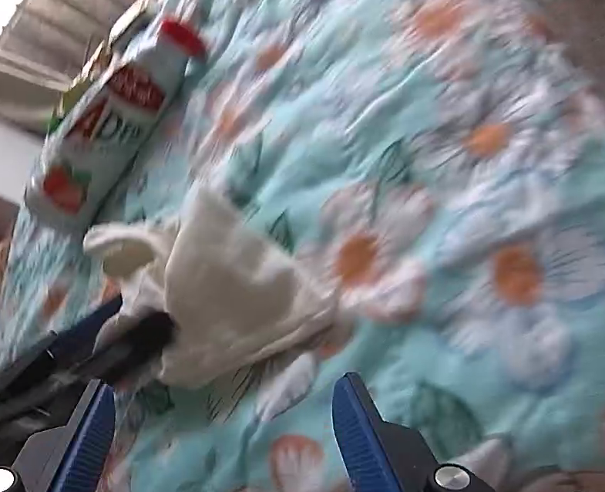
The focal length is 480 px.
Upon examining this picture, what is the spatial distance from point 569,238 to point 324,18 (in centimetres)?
20.0

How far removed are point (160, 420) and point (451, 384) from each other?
0.485ft

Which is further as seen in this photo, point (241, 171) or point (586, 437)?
point (241, 171)

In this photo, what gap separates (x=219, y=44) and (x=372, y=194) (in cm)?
22.1

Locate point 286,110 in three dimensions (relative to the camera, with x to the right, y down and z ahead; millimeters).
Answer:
(-7, -74, 255)

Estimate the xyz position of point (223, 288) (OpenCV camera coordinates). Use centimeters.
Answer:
(-3.3, 1.8, 19.5)

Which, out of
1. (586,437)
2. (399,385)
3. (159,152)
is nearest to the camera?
(586,437)

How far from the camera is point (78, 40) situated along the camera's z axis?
2184mm

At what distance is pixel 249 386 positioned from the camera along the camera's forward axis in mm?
197

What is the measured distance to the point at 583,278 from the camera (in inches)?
5.25

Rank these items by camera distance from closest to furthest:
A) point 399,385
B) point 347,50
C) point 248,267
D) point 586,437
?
point 586,437, point 399,385, point 248,267, point 347,50

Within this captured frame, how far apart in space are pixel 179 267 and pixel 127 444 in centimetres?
11.2

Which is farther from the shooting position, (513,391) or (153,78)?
(153,78)

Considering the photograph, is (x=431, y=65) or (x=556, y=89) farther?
(x=431, y=65)

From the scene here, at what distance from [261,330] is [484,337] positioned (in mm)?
91

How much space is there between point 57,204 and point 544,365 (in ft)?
1.155

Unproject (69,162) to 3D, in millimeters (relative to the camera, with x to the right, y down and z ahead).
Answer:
(-179, -68, 335)

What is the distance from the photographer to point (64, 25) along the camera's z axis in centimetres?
208.8

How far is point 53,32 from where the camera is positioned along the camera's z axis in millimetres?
2089

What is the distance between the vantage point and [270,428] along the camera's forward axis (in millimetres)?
179

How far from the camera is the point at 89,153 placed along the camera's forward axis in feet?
1.105

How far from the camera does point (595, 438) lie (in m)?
0.113

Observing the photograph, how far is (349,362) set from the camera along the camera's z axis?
0.567 feet
